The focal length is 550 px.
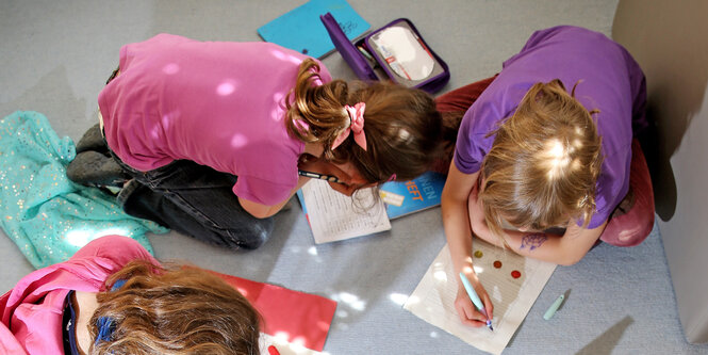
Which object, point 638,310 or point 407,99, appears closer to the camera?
point 407,99

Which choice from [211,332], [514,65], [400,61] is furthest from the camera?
[400,61]

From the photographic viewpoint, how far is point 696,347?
1.12 meters

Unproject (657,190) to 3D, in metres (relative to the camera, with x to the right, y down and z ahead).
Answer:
(0.69, 0.03, 1.25)

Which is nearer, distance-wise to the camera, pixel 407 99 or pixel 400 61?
pixel 407 99

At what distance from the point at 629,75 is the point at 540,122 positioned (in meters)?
0.36

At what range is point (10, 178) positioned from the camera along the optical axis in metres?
1.35

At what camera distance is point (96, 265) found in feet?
2.82

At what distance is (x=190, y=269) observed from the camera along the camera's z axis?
80 centimetres

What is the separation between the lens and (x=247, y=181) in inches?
40.1

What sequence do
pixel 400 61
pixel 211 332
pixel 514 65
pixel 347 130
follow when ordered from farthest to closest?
pixel 400 61 > pixel 514 65 > pixel 347 130 > pixel 211 332

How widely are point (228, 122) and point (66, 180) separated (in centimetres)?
63

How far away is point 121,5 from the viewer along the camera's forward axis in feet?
5.99

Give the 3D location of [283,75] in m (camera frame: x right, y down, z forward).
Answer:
(-0.13, -0.18, 0.98)

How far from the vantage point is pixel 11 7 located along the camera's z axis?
1822 mm

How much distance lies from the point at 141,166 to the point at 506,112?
2.37 feet

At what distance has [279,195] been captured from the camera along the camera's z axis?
104 centimetres

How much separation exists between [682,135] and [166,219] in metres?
1.16

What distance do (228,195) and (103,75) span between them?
0.72 m

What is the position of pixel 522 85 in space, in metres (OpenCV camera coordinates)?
(0.30, -0.16, 0.98)

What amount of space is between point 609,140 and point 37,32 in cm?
173

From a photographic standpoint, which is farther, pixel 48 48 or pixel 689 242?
pixel 48 48

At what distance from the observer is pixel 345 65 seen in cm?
159
